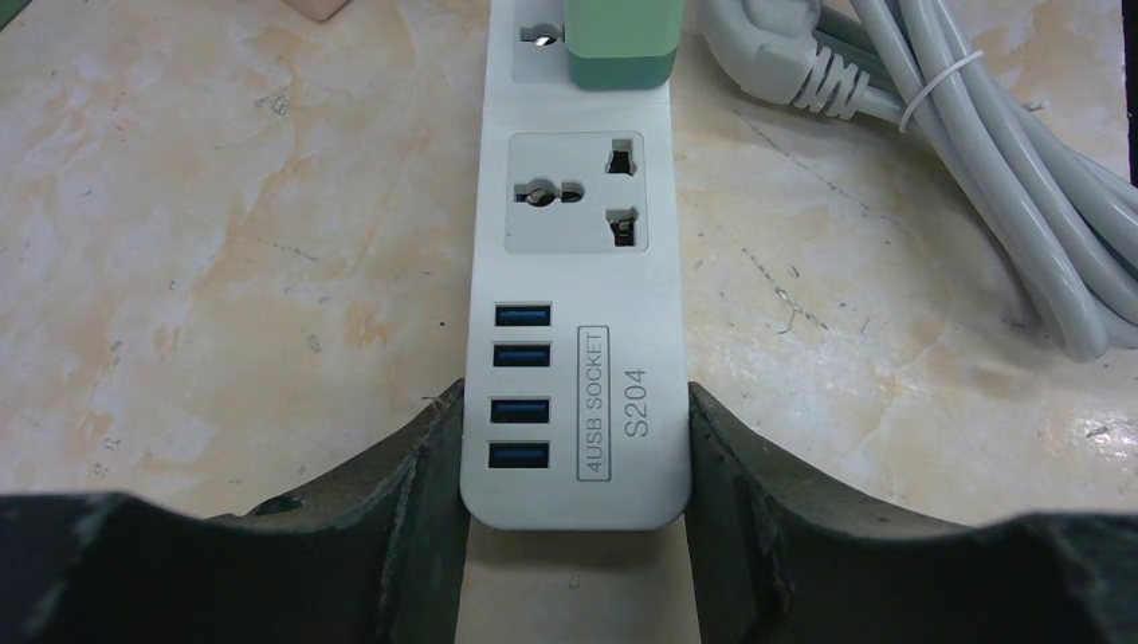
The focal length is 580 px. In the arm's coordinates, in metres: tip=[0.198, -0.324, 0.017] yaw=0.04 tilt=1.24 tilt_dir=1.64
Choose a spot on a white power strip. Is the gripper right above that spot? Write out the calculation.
White power strip: pixel (575, 419)
Spot straight below the gripper: (578, 397)
Error right in the picture ≈ 0.002 m
Error up in the picture ≈ -0.011 m
Picture right, in the arm's axes = (cos(yaw), sin(yaw)) = (cos(0.04), sin(0.04)) = (0.999, 0.040)
Picture up, in the arm's axes = (-sin(yaw), cos(yaw)) = (-0.040, 0.999)
Move = error right × picture right + error up × picture up = 0.002 × (0.999, 0.040) + (-0.011) × (-0.040, 0.999) = (0.002, -0.011) m
New position = tip + move = (0.198, -0.324) + (0.002, -0.011) = (0.200, -0.335) m
Length of the move = √(0.002² + (-0.011)²) = 0.011 m
Lined up (within 0.02 m)? 0.011 < 0.02, so yes
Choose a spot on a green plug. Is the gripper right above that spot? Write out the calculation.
Green plug: pixel (622, 32)
Spot straight below the gripper: (578, 397)
Error right in the picture ≈ 0.014 m
Error up in the picture ≈ 0.075 m
Picture right, in the arm's axes = (cos(yaw), sin(yaw)) = (cos(0.04), sin(0.04)) = (0.999, 0.040)
Picture up, in the arm's axes = (-sin(yaw), cos(yaw)) = (-0.040, 0.999)
Move = error right × picture right + error up × picture up = 0.014 × (0.999, 0.040) + 0.075 × (-0.040, 0.999) = (0.011, 0.075) m
New position = tip + move = (0.198, -0.324) + (0.011, 0.075) = (0.209, -0.249) m
Length of the move = √(0.011² + 0.075²) = 0.076 m
Lined up (within 0.02 m)? 0.076 ≥ 0.02, so no
